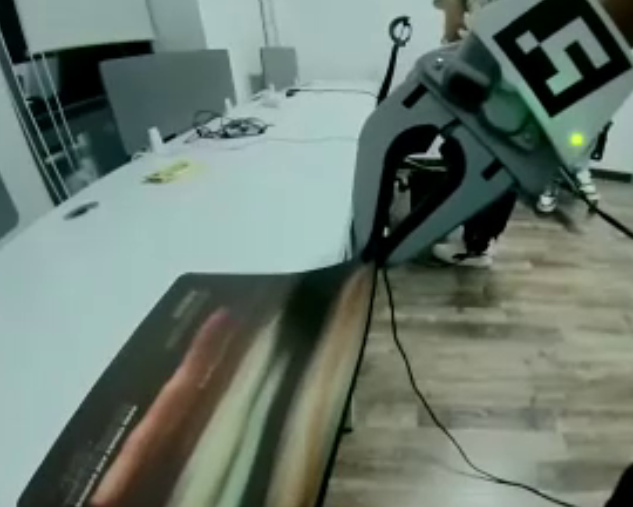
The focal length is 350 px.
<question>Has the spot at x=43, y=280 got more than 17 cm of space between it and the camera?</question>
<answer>Yes.</answer>
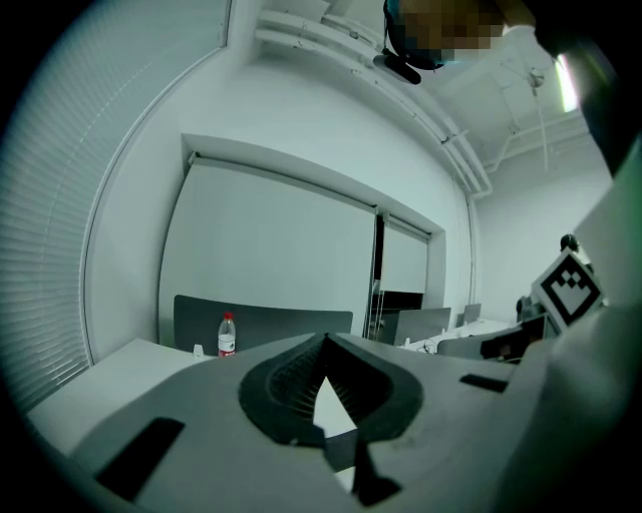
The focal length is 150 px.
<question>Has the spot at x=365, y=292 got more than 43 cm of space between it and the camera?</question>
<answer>Yes.</answer>
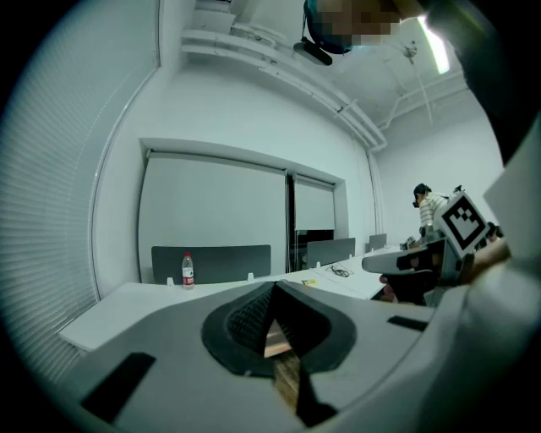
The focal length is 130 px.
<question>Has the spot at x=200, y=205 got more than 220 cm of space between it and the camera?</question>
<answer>No.</answer>
